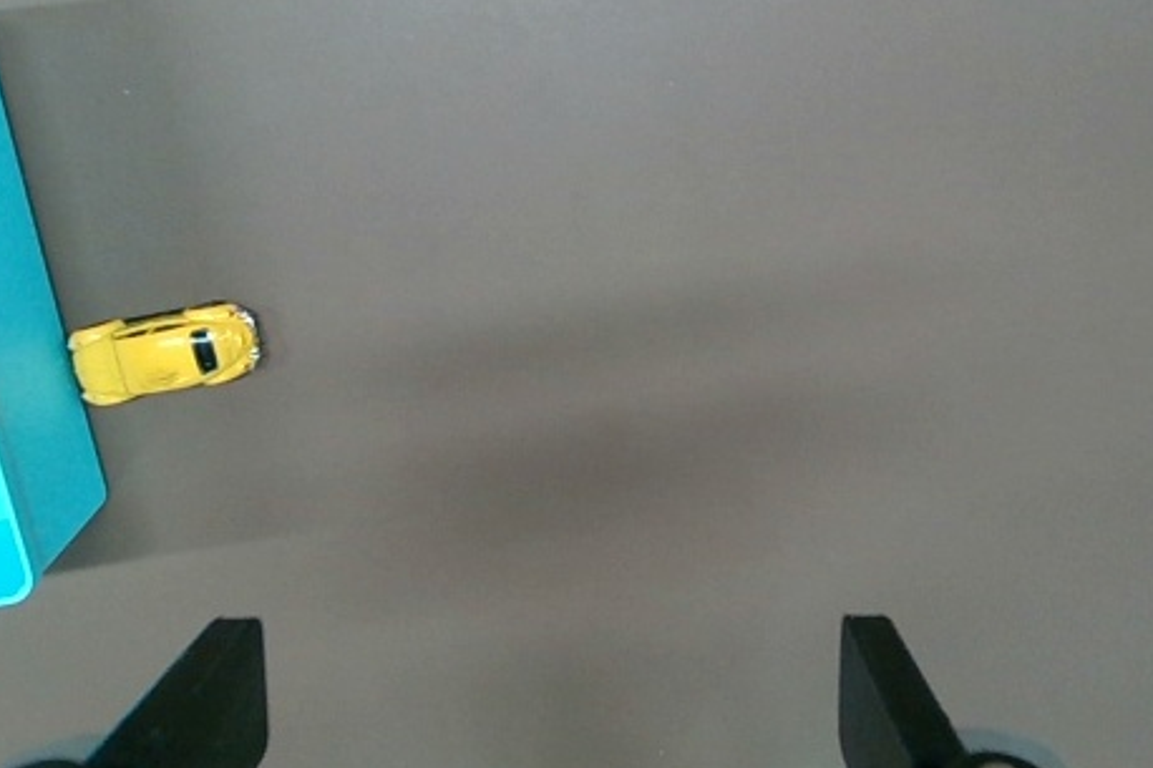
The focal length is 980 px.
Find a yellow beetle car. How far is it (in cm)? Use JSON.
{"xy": [192, 346], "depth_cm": 56.4}
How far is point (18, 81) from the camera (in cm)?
55.9
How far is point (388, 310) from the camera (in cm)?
59.3
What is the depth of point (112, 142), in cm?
56.8
